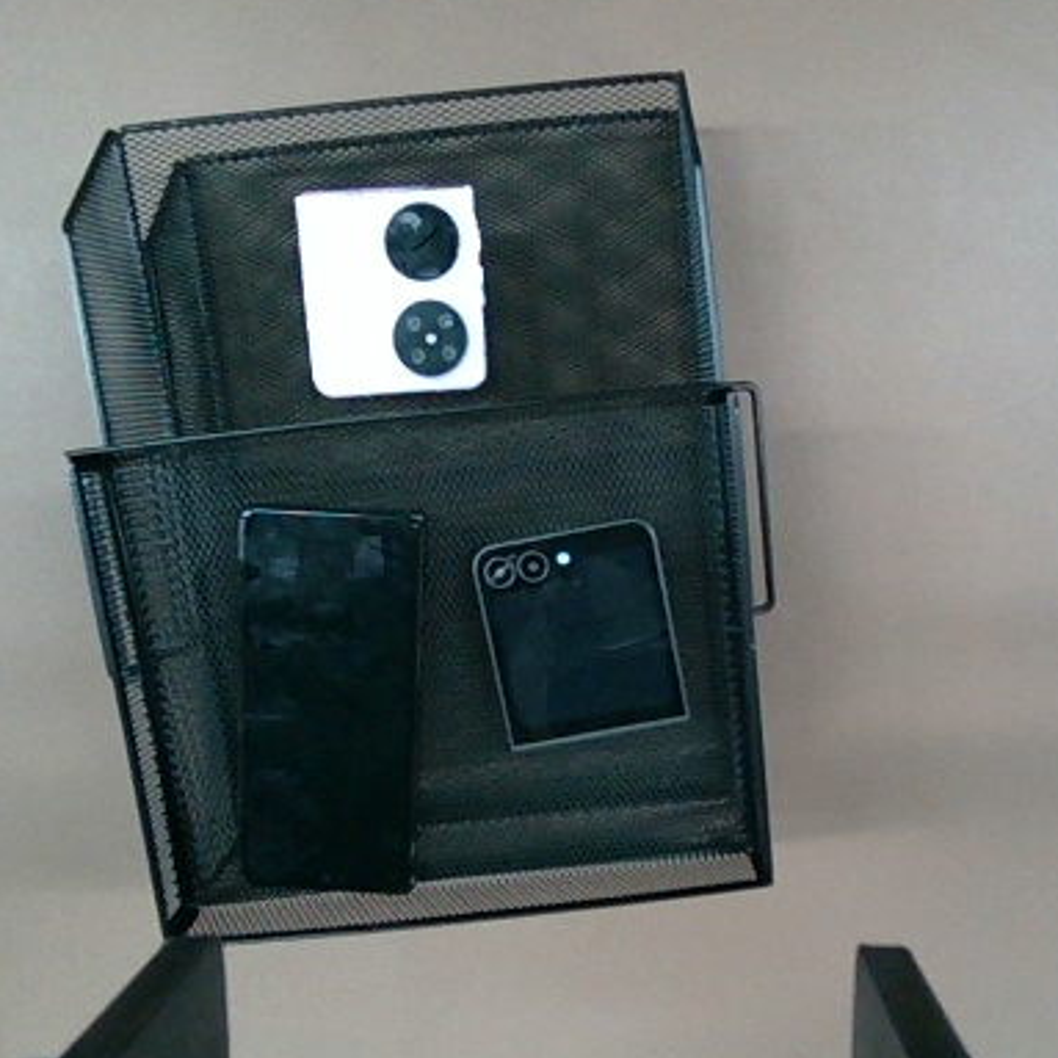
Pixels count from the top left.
Judging by eye, the long slim black phone located at (332, 578) is 411 millimeters from the camera.
Based on the photo, the length of the long slim black phone located at (332, 578) is estimated at 153 millimeters.
The width across the long slim black phone located at (332, 578) works out to 68 millimeters.
